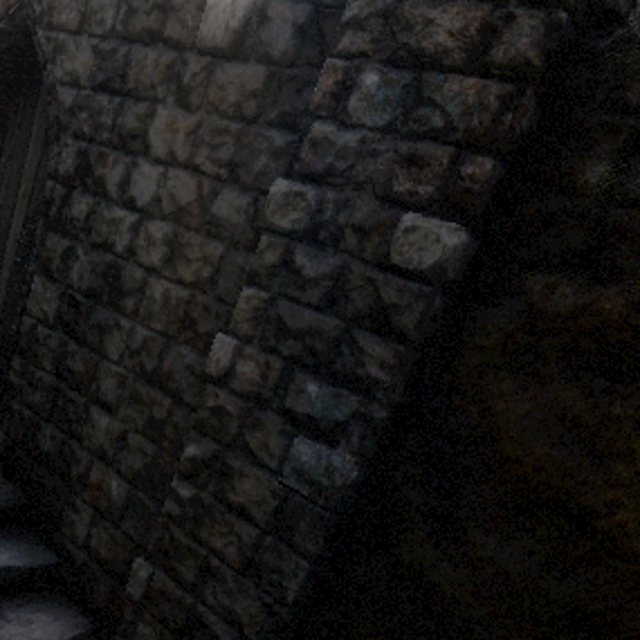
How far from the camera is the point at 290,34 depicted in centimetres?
533

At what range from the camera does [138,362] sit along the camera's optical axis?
5785mm

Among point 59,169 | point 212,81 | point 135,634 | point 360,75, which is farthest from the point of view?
point 59,169

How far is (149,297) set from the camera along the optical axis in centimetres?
581

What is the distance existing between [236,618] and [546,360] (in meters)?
2.51

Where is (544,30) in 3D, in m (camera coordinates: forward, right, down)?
(4.11, 1.07, -1.40)

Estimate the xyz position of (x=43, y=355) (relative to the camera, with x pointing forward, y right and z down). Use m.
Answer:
(6.50, -2.61, 0.33)

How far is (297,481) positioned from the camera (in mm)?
4409

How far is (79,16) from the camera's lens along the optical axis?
21.5 feet

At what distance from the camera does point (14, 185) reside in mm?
7495

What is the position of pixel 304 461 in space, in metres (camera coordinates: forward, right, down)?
(4.41, -0.11, 0.88)

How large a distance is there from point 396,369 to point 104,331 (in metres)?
2.94

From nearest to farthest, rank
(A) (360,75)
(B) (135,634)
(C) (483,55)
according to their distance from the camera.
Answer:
(C) (483,55), (A) (360,75), (B) (135,634)

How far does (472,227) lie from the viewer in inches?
166

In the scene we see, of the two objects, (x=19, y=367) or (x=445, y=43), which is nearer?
(x=445, y=43)

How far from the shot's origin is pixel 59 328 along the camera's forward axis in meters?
6.41

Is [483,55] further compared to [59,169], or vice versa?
[59,169]

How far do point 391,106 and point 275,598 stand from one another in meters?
3.04

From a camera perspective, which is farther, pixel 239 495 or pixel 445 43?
pixel 239 495

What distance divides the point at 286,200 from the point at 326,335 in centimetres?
92

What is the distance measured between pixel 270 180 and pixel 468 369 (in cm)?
199

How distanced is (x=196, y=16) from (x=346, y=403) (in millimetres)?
3315

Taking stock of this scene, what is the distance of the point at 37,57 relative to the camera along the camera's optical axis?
730cm
